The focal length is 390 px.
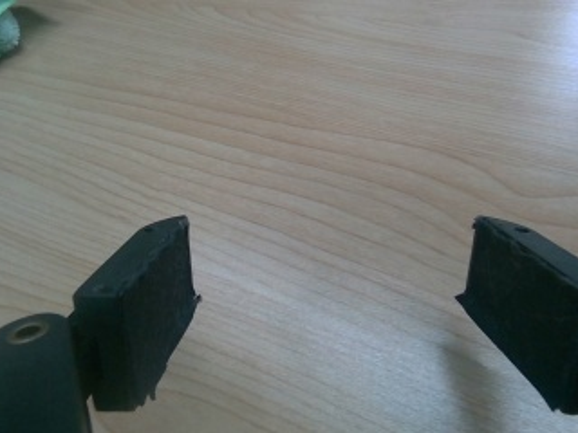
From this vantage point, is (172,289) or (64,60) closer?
(172,289)

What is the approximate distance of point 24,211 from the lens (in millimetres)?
181

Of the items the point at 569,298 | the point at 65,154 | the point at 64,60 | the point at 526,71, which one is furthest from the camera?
the point at 64,60

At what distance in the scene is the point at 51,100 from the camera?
243 millimetres

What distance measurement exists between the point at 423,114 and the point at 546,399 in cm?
13.2

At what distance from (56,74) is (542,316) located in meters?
0.300

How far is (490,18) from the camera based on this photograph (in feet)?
0.700

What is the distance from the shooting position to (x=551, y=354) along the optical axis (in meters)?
0.069

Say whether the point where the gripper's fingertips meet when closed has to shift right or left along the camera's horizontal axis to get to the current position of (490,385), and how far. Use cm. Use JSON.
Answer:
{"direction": "right", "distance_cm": 4.3}

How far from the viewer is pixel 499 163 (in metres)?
0.150

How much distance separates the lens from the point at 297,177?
0.164 metres

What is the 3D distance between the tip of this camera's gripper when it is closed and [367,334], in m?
0.033

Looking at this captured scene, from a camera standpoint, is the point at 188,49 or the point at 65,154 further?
the point at 188,49

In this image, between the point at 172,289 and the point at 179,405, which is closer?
the point at 172,289

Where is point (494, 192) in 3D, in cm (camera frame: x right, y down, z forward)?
(7.5, -0.9, 14.2)

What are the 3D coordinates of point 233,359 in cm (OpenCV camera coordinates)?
(-1.7, 4.4, 12.1)

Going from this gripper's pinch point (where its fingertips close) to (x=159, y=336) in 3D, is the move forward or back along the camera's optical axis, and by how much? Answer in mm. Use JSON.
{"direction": "back", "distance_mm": 35}

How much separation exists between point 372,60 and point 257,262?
0.132 meters

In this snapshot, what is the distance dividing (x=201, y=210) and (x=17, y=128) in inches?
5.74

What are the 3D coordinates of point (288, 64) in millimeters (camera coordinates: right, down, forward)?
(0, -86, 220)

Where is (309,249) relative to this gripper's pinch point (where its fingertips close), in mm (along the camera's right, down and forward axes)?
(-3, 6, 29)

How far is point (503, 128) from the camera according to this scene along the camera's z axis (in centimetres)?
16.1

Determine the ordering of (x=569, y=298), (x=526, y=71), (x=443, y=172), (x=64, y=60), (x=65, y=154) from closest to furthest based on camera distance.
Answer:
1. (x=569, y=298)
2. (x=443, y=172)
3. (x=526, y=71)
4. (x=65, y=154)
5. (x=64, y=60)

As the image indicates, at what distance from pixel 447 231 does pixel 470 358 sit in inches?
1.72

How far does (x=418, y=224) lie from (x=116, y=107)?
0.179m

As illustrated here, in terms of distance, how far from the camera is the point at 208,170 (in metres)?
0.177

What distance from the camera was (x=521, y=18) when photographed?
20.8cm
